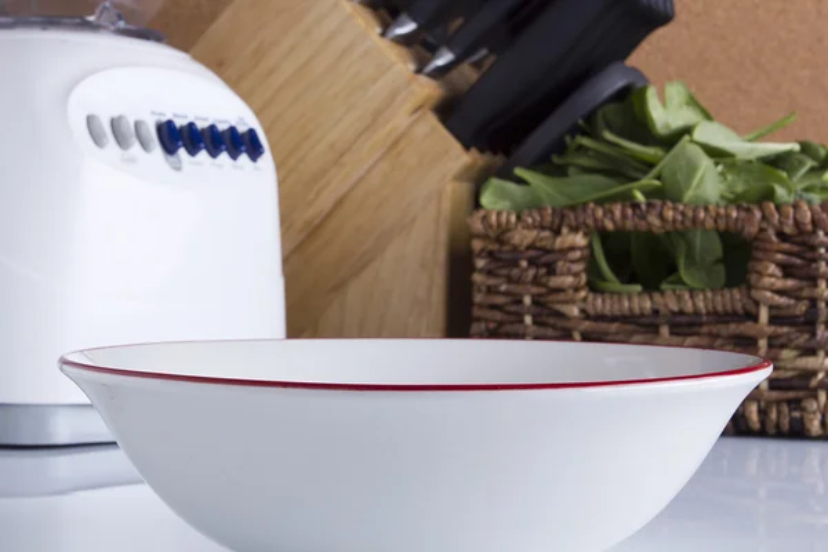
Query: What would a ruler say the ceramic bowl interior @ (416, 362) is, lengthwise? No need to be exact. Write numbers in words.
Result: Ten inches.
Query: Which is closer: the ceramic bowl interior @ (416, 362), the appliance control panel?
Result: The ceramic bowl interior.
